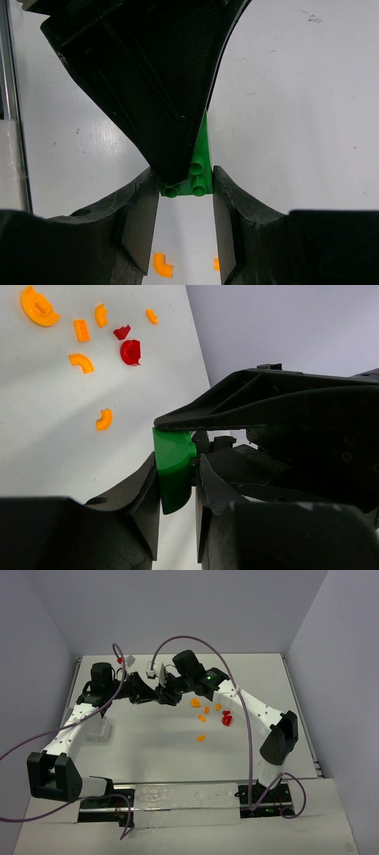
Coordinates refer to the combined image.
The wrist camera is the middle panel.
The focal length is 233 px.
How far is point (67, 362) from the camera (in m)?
0.350
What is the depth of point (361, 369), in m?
0.643
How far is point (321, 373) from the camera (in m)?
0.691
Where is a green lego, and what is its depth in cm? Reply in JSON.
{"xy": [174, 463], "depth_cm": 12.4}
